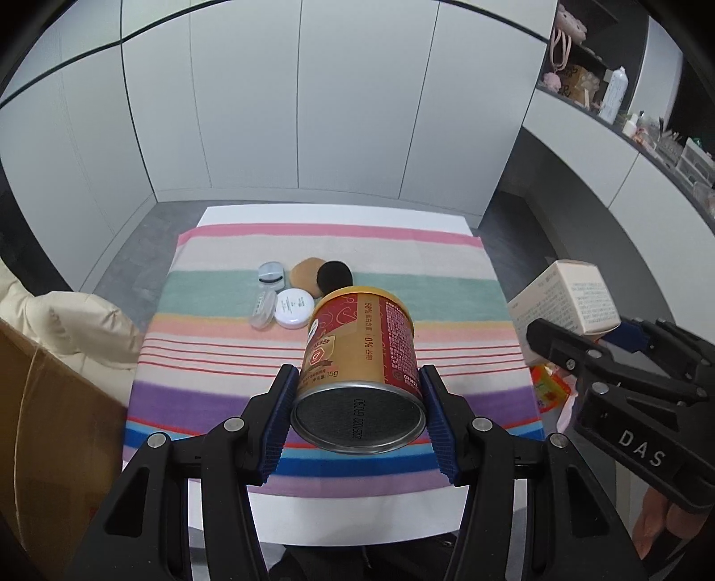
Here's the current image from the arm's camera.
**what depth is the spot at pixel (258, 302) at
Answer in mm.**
338 millimetres, roughly.

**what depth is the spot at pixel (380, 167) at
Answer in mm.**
1083 millimetres, roughly.

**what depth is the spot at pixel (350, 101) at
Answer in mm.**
844 millimetres, roughly.

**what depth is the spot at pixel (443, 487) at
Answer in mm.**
243 millimetres, roughly.

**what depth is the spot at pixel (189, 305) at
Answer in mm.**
348 millimetres, roughly.

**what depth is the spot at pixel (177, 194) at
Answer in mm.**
1206 millimetres, roughly.

